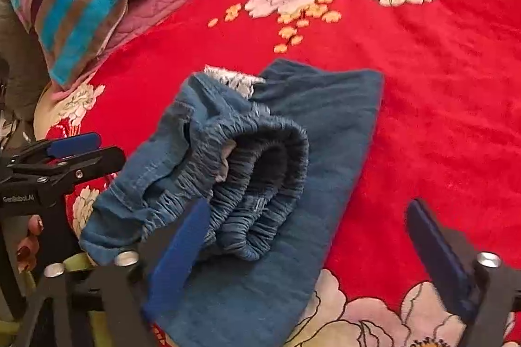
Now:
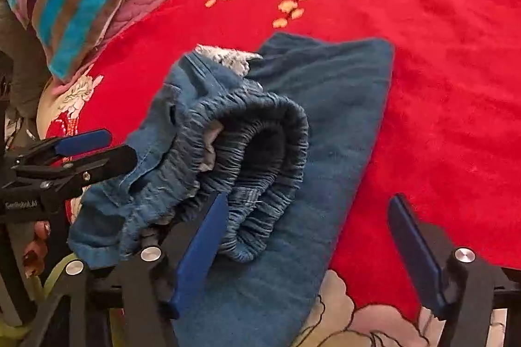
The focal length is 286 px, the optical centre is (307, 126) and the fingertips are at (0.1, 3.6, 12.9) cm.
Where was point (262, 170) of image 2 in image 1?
[268, 182]
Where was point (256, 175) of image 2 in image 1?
[262, 186]
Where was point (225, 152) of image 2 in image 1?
[238, 165]
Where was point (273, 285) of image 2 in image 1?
[276, 281]
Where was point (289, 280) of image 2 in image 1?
[290, 277]
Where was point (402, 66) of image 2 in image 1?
[391, 95]
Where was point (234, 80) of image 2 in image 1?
[242, 102]
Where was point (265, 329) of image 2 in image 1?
[269, 320]
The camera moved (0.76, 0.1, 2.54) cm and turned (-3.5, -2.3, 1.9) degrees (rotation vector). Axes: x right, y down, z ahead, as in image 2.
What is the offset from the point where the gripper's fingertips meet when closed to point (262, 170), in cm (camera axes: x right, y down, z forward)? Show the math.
Same point in image 1: (268, 182)
Lens distortion: small
With the camera's turn undone = (268, 182) rotated by (3.5, 2.3, -1.9) degrees = (282, 165)
Shift in x = 282 - 262 = 20 px
Pixels from centre = 282 - 307 = -25 px
Depth = (focal length * move right - pixels from centre * move ahead) / shift = (286 * 0.76 - (-25) * 2.54) / 20 = (217.36 - (-63.5)) / 20 = 280.86 / 20 = 14.0 cm
Right of the camera = (x - centre x) * depth / focal length = (262 - 307) * 14.0 / 286 = -2.2 cm
Down from the camera = (y - centre y) * depth / focal length = (170 - 126) * 14.0 / 286 = 2.2 cm
From the fingertips = (right, down, depth) - fingertips = (-2.2, 2.2, 14.0) - (0.1, 3.6, 12.9) = (-2.3, -1.4, 1.1) cm
Between the fingers? maybe
